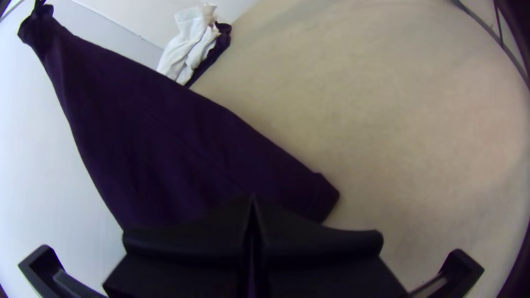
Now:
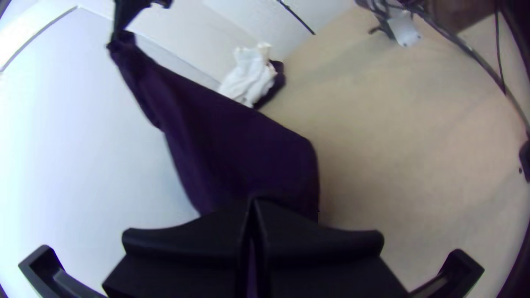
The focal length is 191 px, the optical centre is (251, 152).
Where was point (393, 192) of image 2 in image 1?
[359, 166]
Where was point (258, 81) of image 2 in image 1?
[199, 43]
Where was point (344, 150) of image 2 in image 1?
[286, 108]
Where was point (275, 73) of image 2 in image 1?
[218, 33]
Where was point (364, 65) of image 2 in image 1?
[319, 14]
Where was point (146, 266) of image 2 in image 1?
on the gripper
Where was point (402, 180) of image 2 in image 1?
[374, 149]
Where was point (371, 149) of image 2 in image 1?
[324, 105]
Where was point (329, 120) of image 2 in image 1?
[270, 75]
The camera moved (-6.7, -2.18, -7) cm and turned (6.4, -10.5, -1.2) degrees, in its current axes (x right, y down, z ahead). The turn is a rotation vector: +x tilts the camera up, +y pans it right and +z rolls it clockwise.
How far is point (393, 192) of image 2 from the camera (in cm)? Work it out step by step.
In image 1: (359, 166)
Lens distortion: too large to triangulate
Estimated depth ≈ 18.4 cm
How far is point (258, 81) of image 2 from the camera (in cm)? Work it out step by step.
In image 1: (199, 43)
Lens distortion: too large to triangulate
Estimated depth ≈ 52.5 cm
